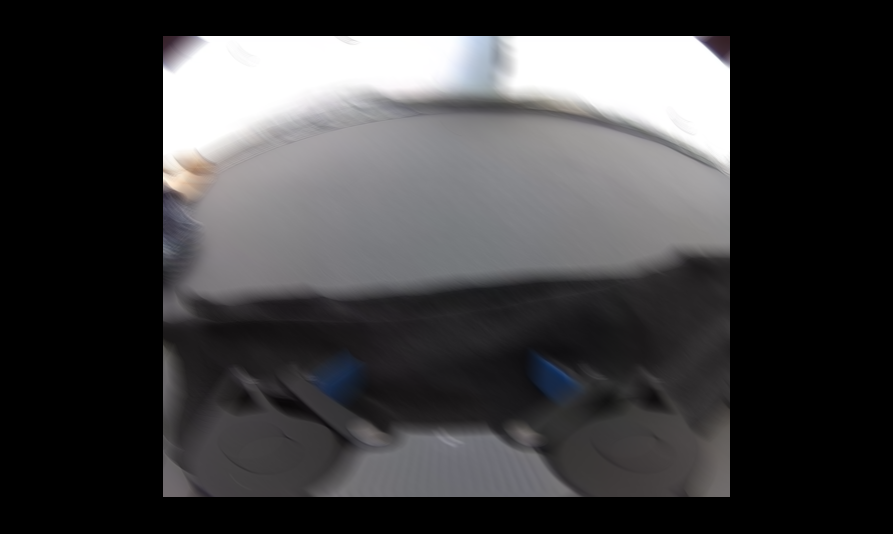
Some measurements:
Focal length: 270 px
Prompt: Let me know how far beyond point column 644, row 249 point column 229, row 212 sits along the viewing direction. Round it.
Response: 6 cm

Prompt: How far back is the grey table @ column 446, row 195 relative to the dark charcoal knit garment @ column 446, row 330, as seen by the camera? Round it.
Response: 7 cm

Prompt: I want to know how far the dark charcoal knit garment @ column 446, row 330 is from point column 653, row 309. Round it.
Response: 15 cm

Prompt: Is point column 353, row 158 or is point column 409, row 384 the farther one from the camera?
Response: point column 353, row 158

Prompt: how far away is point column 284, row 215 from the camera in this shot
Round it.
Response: 23 cm

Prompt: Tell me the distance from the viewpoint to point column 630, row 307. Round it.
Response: 15 cm

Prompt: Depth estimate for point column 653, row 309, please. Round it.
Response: 14 cm

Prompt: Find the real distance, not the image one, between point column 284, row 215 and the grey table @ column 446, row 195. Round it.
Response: 17 cm

